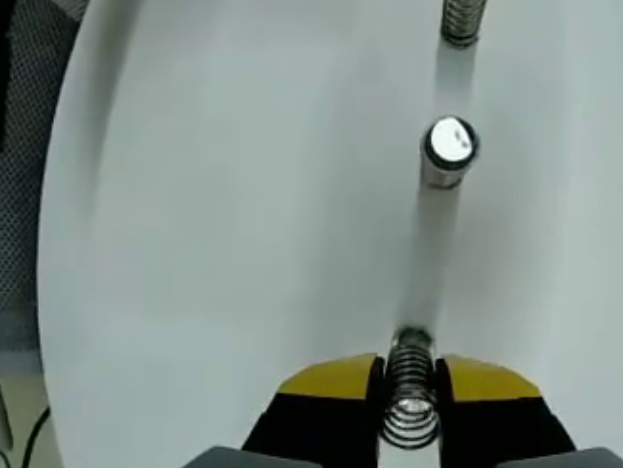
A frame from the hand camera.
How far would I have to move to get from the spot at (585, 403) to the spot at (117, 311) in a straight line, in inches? About 9 inches.
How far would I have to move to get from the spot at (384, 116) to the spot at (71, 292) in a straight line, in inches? About 8 inches.
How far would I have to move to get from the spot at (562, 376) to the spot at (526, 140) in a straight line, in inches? About 4 inches.
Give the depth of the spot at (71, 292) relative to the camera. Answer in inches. About 8 inches.
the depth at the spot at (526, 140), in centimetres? About 14 centimetres.
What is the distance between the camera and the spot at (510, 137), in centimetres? About 14 centimetres.
